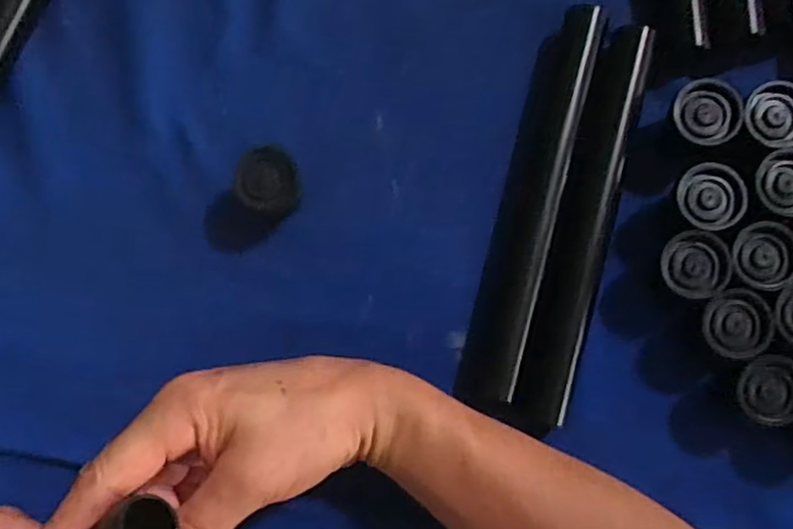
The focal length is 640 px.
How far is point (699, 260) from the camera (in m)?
0.32
